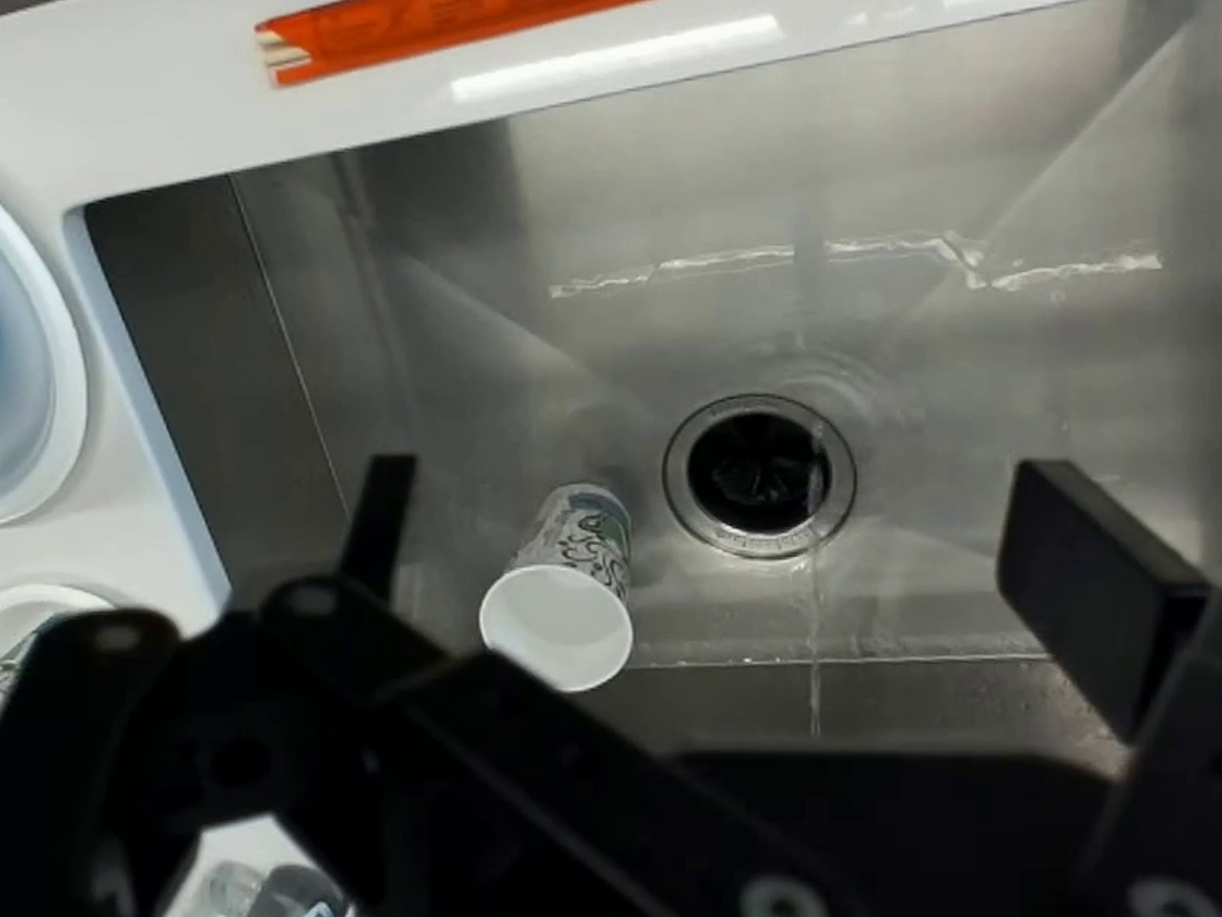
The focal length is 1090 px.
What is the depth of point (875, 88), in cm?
55.5
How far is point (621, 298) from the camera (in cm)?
64.0
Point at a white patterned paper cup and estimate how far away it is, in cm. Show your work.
Position in the image: (558, 624)
Endpoints: (519, 550), (630, 620)
Apparent span = √((630 - 519)² + (620 - 550)²) = 131 px
Actual span ≈ 7.3 cm
Distance = focal length · actual span / apparent span = 1090 · 7.3 / 131 = 60.7 cm
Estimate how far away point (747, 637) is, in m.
0.721
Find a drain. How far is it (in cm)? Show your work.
Position in the image: (756, 468)
Endpoints: (664, 477), (853, 477)
Apparent span = 853 - 664 = 189 px
Actual span ≈ 11.3 cm
Distance = focal length · actual span / apparent span = 1090 · 11.3 / 189 = 65.2 cm
